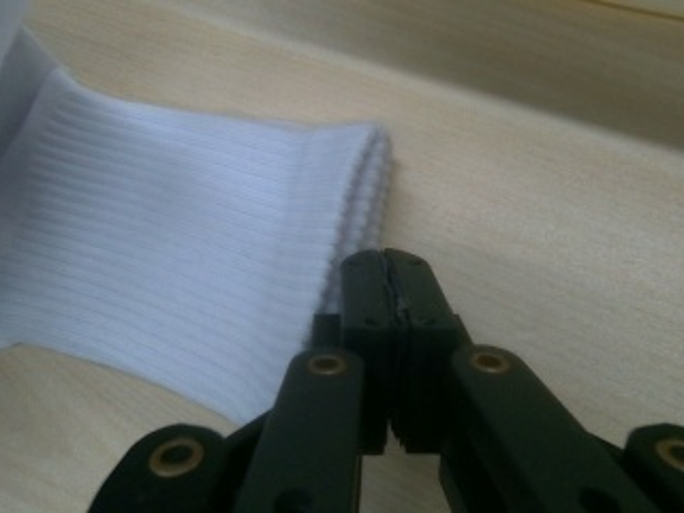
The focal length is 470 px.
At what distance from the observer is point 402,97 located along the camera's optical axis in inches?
4.86

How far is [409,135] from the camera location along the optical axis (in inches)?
4.79

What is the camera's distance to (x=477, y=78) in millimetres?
120

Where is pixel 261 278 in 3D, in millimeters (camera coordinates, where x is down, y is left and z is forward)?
(5, 18, 102)

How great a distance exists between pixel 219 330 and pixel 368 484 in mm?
51

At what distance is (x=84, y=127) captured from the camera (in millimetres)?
142

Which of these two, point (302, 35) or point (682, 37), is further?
point (302, 35)

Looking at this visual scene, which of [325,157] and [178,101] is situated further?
[178,101]

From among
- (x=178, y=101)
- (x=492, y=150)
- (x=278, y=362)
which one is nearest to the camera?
(x=278, y=362)

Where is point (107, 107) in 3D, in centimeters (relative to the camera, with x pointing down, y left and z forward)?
(-4.6, 7.2, 14.2)

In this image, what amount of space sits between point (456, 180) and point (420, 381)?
0.202 ft

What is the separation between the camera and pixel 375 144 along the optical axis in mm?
115

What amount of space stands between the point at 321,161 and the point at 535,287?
2.29 inches

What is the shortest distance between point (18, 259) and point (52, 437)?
53 millimetres

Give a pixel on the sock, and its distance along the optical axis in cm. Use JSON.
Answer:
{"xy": [152, 246], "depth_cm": 13.0}

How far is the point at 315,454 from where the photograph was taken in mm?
50

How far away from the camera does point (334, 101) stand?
0.128 metres

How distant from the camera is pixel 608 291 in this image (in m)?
0.106
